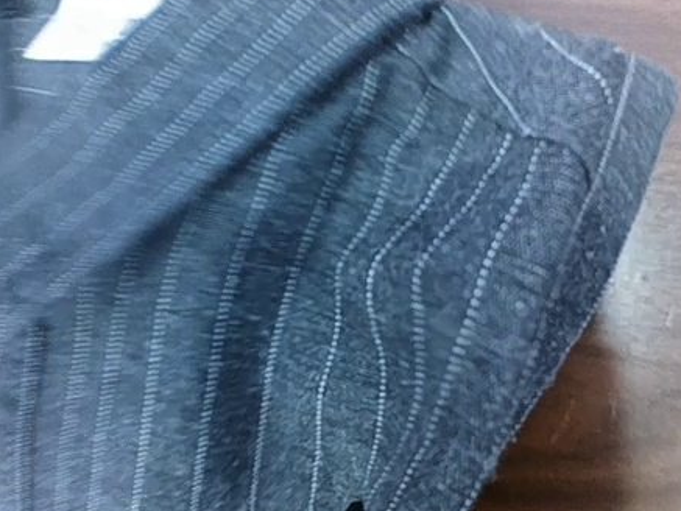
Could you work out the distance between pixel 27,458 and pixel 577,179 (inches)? 6.9 inches
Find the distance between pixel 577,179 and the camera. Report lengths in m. 0.092 metres
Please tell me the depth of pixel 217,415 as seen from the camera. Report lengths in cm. 12.1 centimetres
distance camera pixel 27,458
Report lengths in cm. 14.2 centimetres
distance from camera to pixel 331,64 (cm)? 11.5 centimetres
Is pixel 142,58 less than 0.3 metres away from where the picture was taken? yep
